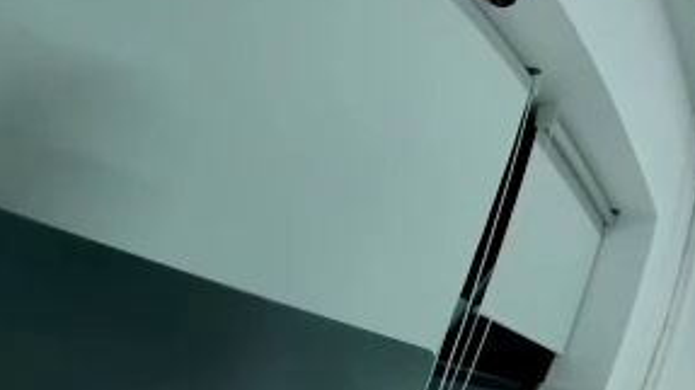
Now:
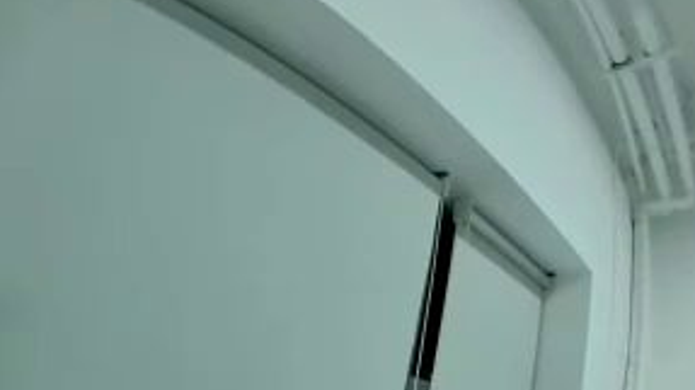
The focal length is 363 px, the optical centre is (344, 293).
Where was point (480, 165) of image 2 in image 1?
[577, 73]
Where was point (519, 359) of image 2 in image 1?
[568, 290]
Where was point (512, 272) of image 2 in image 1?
[580, 197]
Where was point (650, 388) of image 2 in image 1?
[679, 357]
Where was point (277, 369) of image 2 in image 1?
[348, 230]
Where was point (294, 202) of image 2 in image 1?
[388, 58]
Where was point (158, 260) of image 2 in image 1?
[241, 87]
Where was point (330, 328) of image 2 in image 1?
[406, 200]
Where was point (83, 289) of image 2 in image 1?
[156, 104]
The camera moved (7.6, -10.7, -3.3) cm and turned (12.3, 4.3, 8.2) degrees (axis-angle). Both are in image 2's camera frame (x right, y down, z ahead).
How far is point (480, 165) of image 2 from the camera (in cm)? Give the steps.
Same point in image 1: (577, 73)
Lens distortion: too large to triangulate
Estimated depth ≈ 88.5 cm
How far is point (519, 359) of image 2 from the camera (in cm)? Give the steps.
Same point in image 1: (568, 290)
Lens distortion: too large to triangulate
Estimated depth ≈ 126.6 cm
